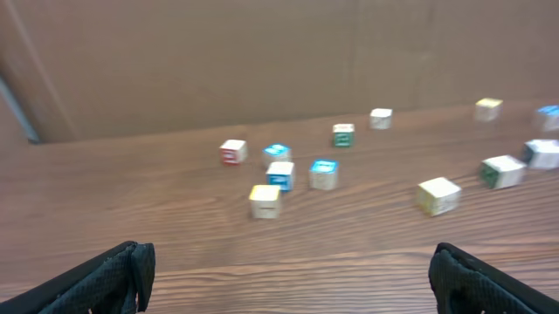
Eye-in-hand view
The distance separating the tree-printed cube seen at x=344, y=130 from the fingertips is 413 mm.
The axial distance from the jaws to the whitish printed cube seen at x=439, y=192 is 205 mm.
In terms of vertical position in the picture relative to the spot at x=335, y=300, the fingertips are further up.
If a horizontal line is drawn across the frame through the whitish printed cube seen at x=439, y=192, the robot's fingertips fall below it.
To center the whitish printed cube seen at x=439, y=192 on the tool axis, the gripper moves 184 mm right and 108 mm down.
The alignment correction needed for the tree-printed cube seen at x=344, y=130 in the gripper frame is 109 mm right and 100 mm down.
